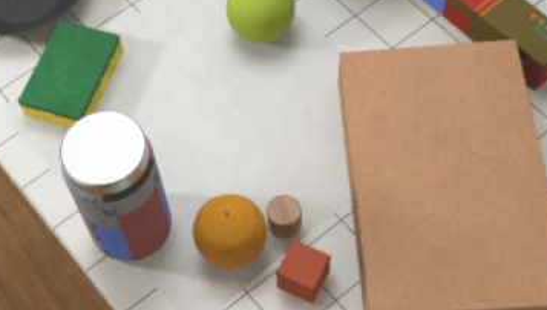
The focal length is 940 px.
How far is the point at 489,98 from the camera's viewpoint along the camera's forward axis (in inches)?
30.92

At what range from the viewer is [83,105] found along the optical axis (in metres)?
0.824

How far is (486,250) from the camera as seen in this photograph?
2.354 ft

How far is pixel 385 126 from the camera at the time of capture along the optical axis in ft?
2.543

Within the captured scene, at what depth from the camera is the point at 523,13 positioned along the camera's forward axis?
841mm

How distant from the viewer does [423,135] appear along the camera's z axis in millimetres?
770

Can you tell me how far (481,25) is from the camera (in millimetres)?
848

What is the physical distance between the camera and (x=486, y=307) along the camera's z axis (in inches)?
27.36

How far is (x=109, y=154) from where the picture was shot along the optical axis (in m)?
0.672
